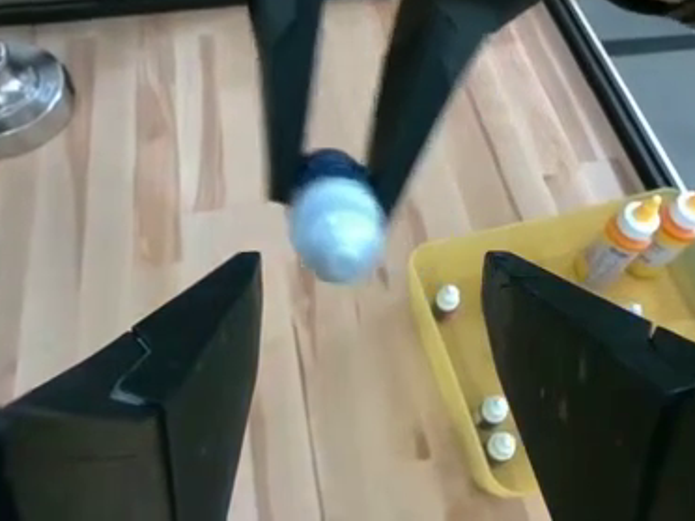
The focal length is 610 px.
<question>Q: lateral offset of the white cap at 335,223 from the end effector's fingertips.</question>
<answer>0.009 metres to the left.</answer>
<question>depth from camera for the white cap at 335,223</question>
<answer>Approx. 0.110 metres.</answer>
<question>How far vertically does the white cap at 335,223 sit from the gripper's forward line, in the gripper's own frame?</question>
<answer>0.010 metres up.</answer>
